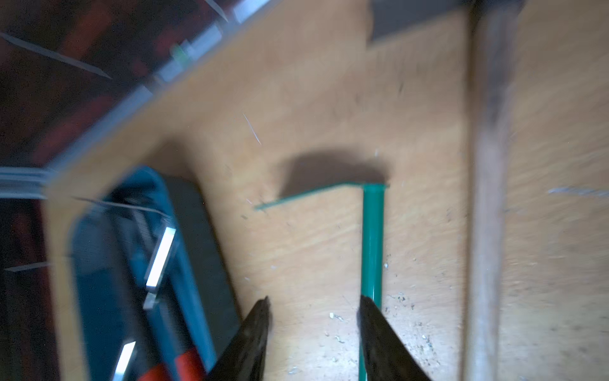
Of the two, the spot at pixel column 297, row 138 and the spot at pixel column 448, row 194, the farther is the spot at pixel column 297, row 138.
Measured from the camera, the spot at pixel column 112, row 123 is 43.7 cm away.
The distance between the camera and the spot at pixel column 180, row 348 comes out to 25.8 cm.
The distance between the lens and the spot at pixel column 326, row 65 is 26.6 cm.
